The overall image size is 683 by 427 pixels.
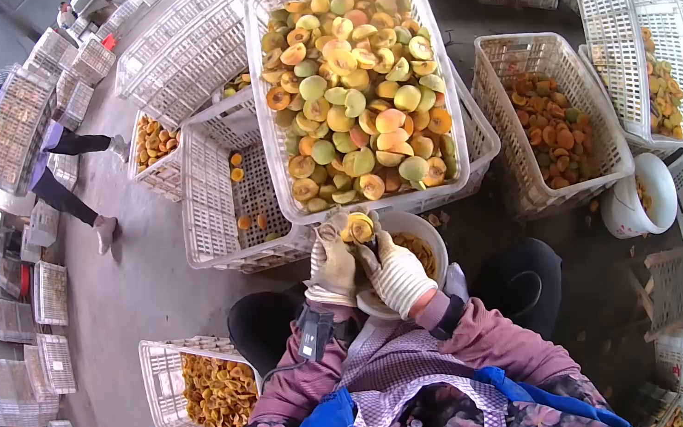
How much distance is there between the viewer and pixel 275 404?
1.045 ft

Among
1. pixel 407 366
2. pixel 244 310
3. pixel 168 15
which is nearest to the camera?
pixel 407 366

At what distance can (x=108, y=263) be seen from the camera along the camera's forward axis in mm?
1238

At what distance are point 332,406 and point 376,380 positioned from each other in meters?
0.14

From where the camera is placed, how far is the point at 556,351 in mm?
256

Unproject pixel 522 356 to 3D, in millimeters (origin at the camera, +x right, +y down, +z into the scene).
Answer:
(225, 181, 268)

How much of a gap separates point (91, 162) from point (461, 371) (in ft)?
9.26

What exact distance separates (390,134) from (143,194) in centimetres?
146.2

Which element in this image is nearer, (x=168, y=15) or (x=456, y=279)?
(x=456, y=279)

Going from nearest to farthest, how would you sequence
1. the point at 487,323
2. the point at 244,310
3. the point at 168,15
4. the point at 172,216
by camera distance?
the point at 487,323 < the point at 244,310 < the point at 168,15 < the point at 172,216

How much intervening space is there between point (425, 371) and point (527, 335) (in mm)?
165

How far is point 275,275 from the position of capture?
1.06 metres

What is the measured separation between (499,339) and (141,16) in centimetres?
562.6

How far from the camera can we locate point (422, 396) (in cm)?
24.3

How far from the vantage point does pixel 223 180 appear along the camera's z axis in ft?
3.35

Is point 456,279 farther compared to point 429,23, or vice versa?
point 456,279

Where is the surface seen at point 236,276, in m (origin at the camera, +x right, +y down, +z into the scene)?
(-0.398, 0.239, 1.010)

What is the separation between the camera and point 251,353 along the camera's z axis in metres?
0.45

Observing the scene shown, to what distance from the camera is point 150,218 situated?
1.23m

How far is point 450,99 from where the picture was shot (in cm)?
45.3

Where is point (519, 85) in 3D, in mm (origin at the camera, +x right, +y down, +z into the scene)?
(610, -439, 762)

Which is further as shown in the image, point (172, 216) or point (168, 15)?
point (172, 216)

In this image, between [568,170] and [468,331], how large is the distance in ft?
2.24
